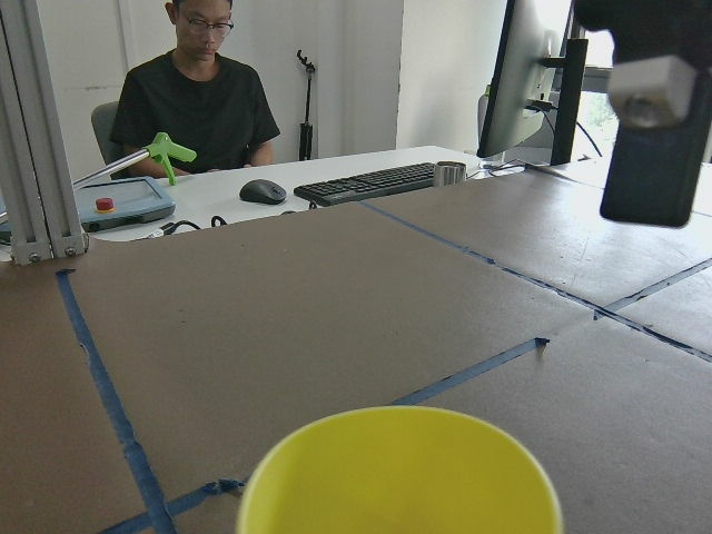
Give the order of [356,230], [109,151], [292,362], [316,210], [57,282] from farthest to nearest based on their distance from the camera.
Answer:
1. [109,151]
2. [316,210]
3. [356,230]
4. [57,282]
5. [292,362]

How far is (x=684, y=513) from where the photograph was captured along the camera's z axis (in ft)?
0.880

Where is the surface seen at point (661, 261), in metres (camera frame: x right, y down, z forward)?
(0.344, -0.009, 0.584)

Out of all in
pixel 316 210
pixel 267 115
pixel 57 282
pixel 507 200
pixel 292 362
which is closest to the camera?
pixel 292 362

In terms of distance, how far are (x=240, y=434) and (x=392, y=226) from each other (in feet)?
1.355

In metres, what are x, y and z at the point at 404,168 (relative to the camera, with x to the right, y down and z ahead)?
(0.124, -0.263, 1.340)

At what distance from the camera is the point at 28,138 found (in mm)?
486

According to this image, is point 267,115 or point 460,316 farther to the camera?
point 267,115

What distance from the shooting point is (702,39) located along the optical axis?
128mm

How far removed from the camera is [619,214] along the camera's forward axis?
0.555 ft

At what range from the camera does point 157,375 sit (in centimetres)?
37.1

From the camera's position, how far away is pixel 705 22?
0.125 m

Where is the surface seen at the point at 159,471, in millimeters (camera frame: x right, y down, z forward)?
(-110, 113, 289)

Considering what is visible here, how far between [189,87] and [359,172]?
27.08 inches

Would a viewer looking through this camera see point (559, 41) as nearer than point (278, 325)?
No

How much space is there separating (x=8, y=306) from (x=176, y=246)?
183 mm

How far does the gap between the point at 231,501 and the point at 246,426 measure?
58 mm

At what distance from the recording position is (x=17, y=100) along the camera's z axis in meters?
0.469

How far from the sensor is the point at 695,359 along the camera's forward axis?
40.2 centimetres

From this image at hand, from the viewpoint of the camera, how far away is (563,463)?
0.985 ft

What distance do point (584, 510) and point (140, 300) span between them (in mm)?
389

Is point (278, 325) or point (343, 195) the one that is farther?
point (343, 195)

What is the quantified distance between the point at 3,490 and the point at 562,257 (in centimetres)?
54.3
